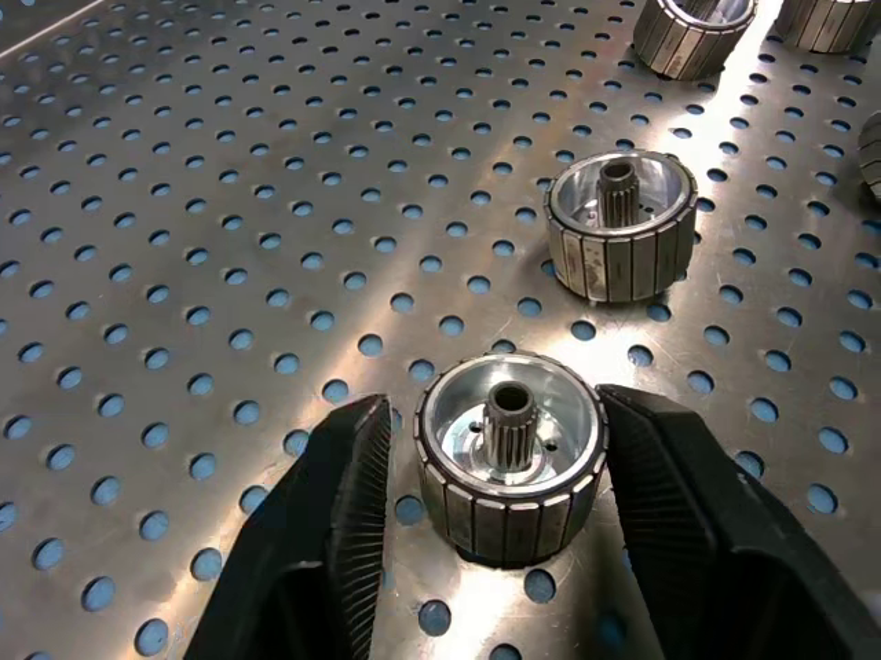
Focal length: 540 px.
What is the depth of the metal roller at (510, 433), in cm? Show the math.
True span ~ 4.1 cm
Edges: (505, 354), (520, 564)
Apparent span = sqrt((520 - 505)**2 + (564 - 354)**2) = 211 px
Depth = focal length * true span / apparent span = 540 * 4.1 / 211 = 10.5 cm
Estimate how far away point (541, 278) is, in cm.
14.9
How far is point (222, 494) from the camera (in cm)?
11.9
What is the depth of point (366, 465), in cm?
9.7
